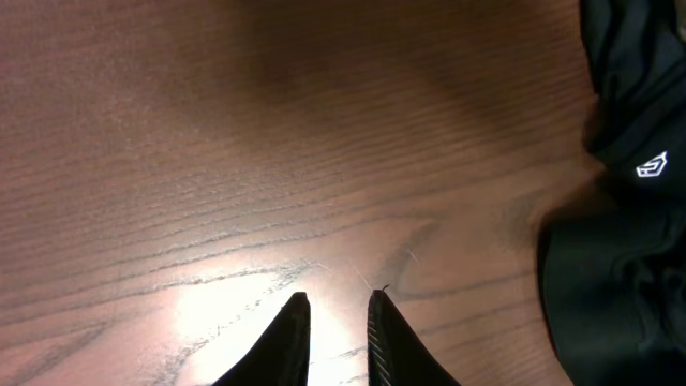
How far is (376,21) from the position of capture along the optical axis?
19.5cm

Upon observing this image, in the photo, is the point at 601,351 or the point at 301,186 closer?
the point at 301,186

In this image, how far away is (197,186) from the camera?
0.187 meters

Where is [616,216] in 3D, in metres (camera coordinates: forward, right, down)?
(0.223, 0.179, 0.016)

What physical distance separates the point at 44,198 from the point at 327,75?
15.8cm

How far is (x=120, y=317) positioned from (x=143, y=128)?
0.103 metres

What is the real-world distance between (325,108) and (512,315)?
0.187 metres

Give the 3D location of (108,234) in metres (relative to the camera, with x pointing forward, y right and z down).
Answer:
(0.181, -0.121, 0.022)

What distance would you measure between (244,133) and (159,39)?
0.062 m

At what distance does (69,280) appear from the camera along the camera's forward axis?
0.180 m

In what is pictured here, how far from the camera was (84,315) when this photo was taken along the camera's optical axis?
0.183m

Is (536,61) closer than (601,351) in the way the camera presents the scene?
Yes

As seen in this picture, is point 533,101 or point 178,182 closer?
point 178,182

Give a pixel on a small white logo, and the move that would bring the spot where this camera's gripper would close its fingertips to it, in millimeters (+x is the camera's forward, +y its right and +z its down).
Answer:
[651,167], offset (121, 195, -50)

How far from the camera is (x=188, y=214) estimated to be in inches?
7.38

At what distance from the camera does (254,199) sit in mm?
194

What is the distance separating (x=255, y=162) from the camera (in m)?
0.191

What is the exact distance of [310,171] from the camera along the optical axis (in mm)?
198
